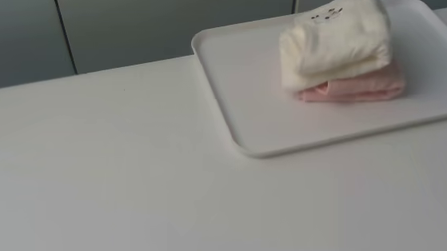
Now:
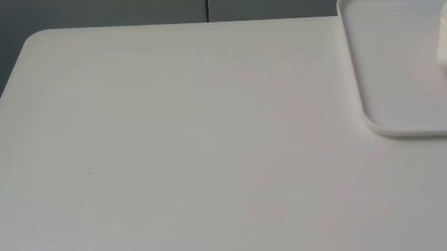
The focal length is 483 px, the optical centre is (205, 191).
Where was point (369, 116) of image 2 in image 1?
[239, 142]
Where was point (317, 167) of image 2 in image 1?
[204, 196]
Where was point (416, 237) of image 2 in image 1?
[293, 241]
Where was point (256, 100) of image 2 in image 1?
[140, 144]
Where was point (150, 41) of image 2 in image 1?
[27, 101]
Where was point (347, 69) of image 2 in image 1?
[212, 102]
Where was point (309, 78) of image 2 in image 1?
[182, 116]
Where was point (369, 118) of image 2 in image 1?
[239, 145]
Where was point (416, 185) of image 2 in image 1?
[286, 196]
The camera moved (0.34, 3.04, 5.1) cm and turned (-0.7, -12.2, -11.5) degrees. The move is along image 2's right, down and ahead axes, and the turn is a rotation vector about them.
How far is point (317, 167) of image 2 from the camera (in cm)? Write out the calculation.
Same point in image 1: (204, 196)
Lens distortion: small
With the camera's turn undone = (204, 196) rotated by (0.7, 12.2, 11.5) degrees = (307, 200)
Parallax in y = 200 - 167 = 33 px
Pixels from centre = 200 - 191 = 9 px
Depth = (focal length * move down - pixels from centre * move ahead) / parallax = (483 * 3.04 - 9 * 5.1) / 33 = (1468.32 - 45.9) / 33 = 1422.42 / 33 = 43.1 cm
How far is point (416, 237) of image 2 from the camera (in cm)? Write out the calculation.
Same point in image 1: (293, 241)
Lens distortion: small
With the camera's turn undone = (293, 241) rotated by (0.7, 12.2, 11.5) degrees = (392, 266)
Parallax in y = 266 - 237 = 29 px
Pixels from centre = 266 - 191 = 75 px
Depth = (focal length * move down - pixels from centre * move ahead) / parallax = (483 * 3.04 - 75 * 5.1) / 29 = (1468.32 - 382.5) / 29 = 1085.82 / 29 = 37.4 cm
